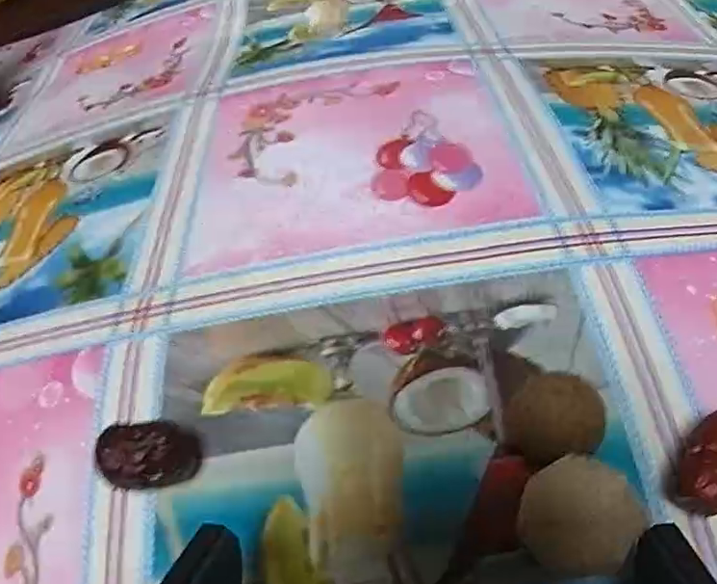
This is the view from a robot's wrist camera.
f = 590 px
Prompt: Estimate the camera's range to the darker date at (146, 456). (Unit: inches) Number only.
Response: 5.3

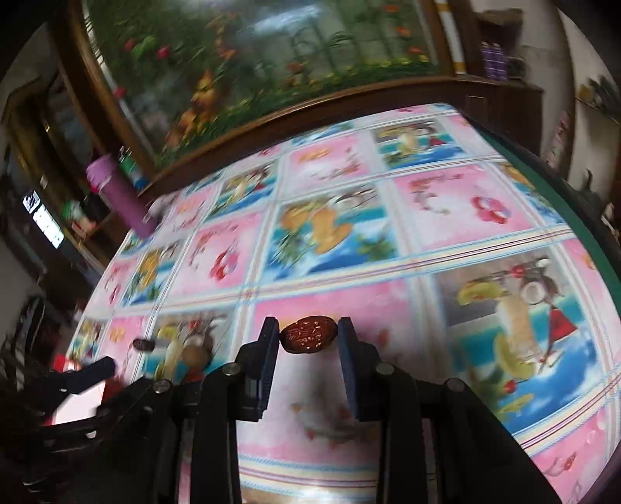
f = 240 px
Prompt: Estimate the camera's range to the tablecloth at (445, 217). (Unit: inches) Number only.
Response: 7.6

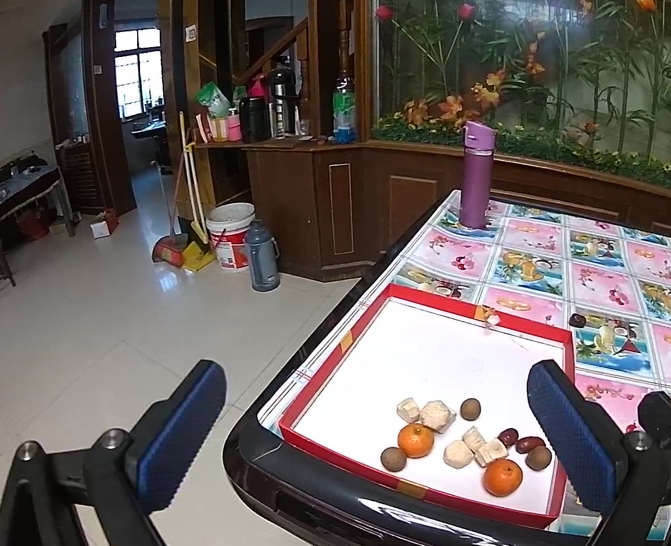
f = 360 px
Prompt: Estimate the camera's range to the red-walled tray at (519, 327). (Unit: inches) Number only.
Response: 16.3

